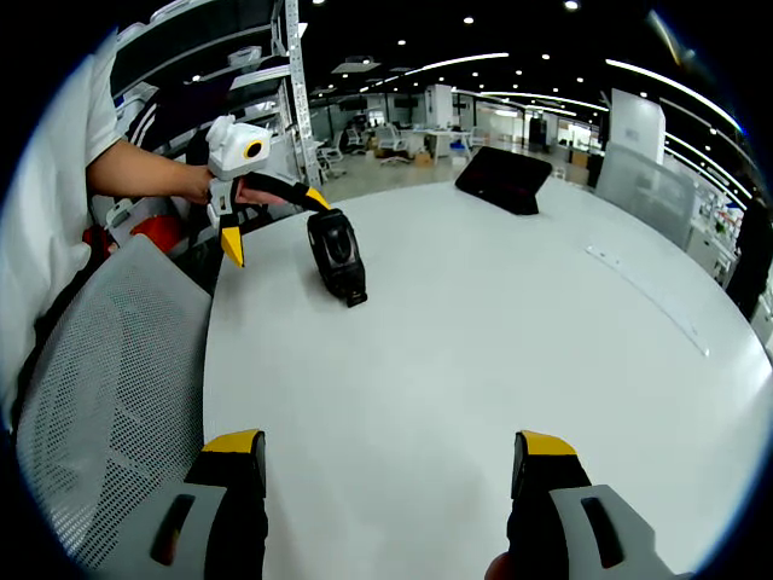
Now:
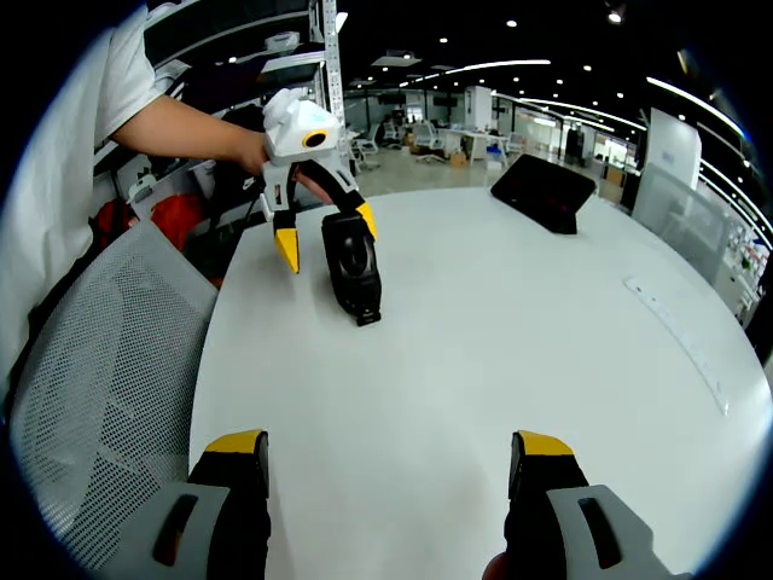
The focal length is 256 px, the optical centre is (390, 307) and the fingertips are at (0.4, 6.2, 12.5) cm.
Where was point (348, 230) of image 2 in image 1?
[332, 224]
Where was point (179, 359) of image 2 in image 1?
[182, 363]
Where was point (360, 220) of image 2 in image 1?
[341, 215]
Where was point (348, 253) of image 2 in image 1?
[334, 243]
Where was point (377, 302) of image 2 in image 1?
[363, 284]
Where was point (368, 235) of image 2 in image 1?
[350, 227]
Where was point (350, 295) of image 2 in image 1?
[339, 280]
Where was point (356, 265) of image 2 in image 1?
[342, 253]
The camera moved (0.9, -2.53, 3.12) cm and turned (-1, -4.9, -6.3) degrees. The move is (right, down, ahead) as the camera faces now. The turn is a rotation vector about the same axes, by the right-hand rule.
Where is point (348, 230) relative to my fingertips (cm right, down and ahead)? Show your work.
Match in image 1: (332, 224)
Lens distortion: too large to triangulate
Depth ≈ 23.2 cm
Right of the camera ≈ -3.9 cm
Down from the camera ≈ -7.3 cm
From the fingertips = (right, down, depth) - fingertips = (-3.9, -7.3, 23.2) - (0.4, 6.2, 12.5) = (-4.3, -13.5, 10.7) cm
Is that point where the fingertips would close? no
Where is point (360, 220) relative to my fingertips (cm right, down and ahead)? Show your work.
Match in image 1: (341, 215)
Lens distortion: too large to triangulate
Depth ≈ 24.1 cm
Right of the camera ≈ -2.9 cm
Down from the camera ≈ -8.6 cm
From the fingertips = (right, down, depth) - fingertips = (-2.9, -8.6, 24.1) - (0.4, 6.2, 12.5) = (-3.3, -14.8, 11.6) cm
Is that point where the fingertips would close? no
